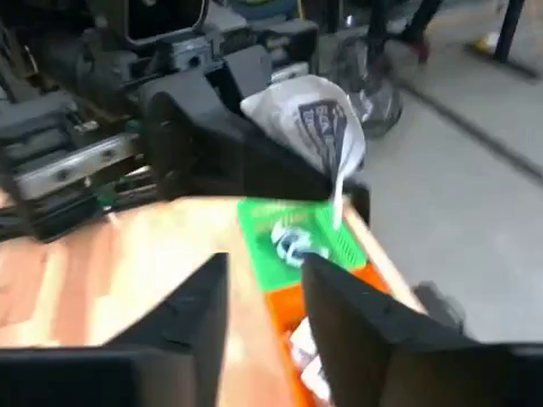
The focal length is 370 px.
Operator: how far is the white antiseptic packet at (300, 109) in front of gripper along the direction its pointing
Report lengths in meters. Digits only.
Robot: 0.051
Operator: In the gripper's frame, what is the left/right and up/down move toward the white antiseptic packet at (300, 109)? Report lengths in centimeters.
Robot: right 1.5, up 4.0
